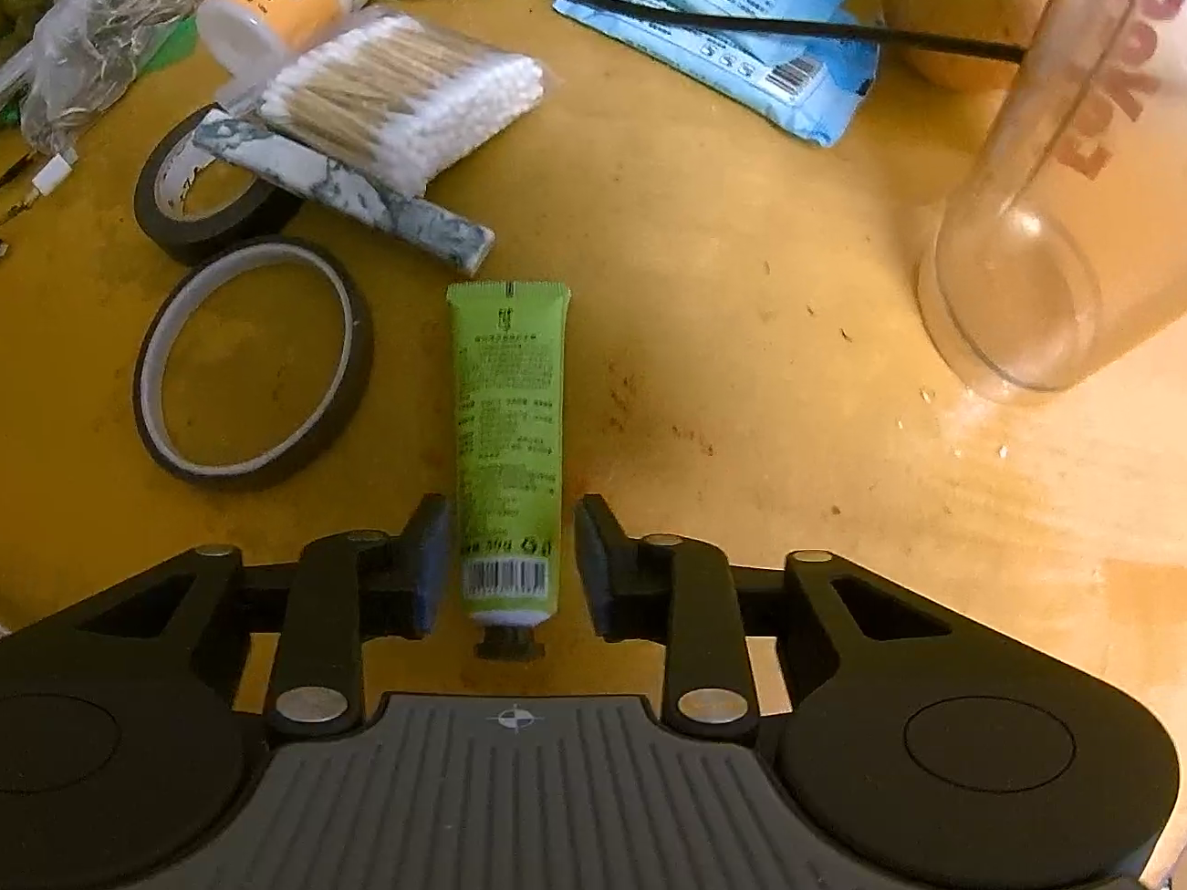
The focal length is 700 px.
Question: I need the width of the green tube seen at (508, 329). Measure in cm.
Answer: 2.5 cm

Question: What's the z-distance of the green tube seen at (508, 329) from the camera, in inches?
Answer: 6.9 in

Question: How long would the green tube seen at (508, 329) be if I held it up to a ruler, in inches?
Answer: 3.8 in

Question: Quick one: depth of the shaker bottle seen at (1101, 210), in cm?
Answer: 10.8 cm

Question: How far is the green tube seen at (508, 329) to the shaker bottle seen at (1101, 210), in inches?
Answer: 5.8 in

